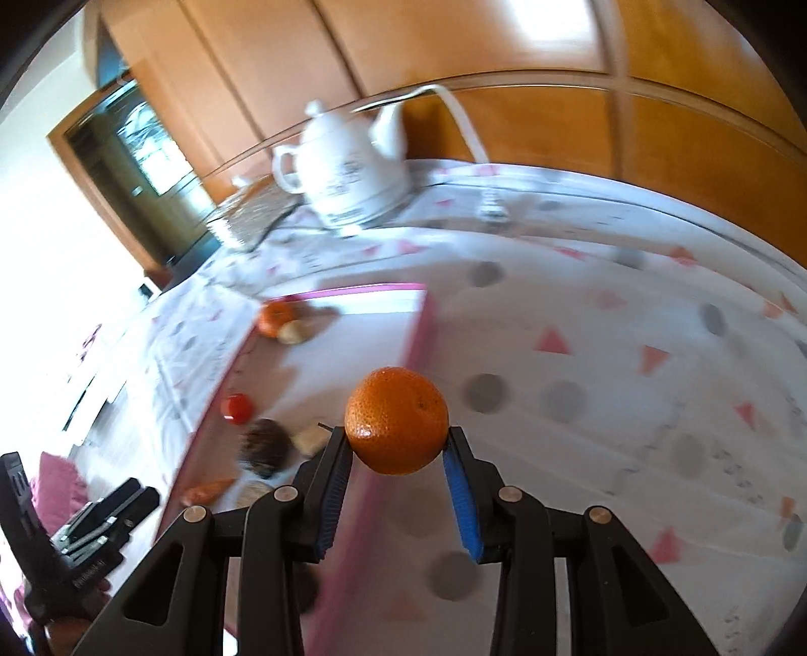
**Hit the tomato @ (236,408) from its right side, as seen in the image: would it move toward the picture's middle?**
no

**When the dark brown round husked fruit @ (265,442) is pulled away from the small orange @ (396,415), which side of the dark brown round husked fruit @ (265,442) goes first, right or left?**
left

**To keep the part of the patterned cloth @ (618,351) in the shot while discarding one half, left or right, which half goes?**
left

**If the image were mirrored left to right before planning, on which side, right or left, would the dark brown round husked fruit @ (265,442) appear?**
right

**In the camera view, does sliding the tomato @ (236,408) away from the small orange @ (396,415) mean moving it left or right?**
left

